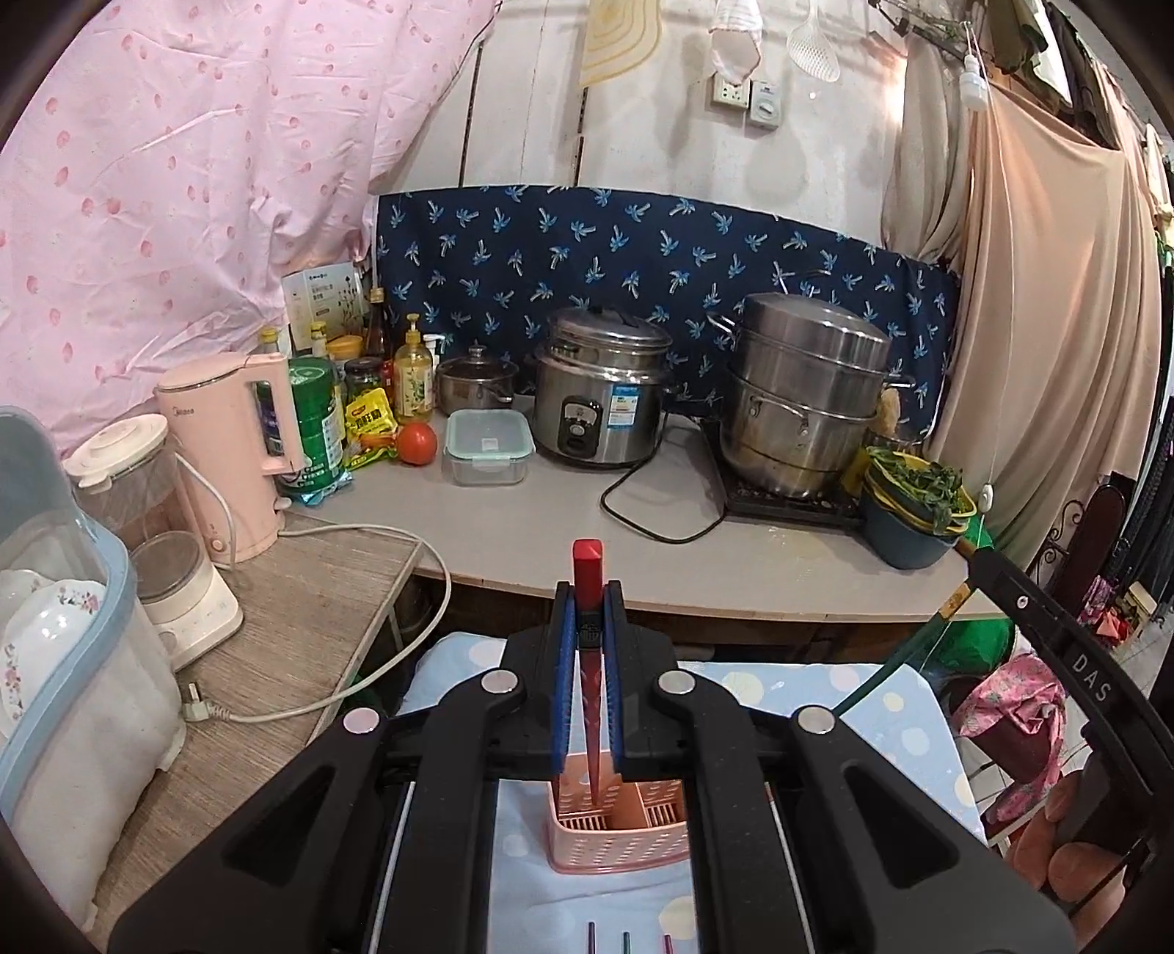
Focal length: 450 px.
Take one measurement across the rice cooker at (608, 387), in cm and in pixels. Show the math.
Real size ≈ 23.8 cm
Edge pixels: (536, 384), (668, 390)
Size in the image = √((668 − 536)² + (390 − 384)²) = 132 px
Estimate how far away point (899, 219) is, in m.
0.821
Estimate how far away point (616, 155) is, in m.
0.874
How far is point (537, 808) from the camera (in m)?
0.334
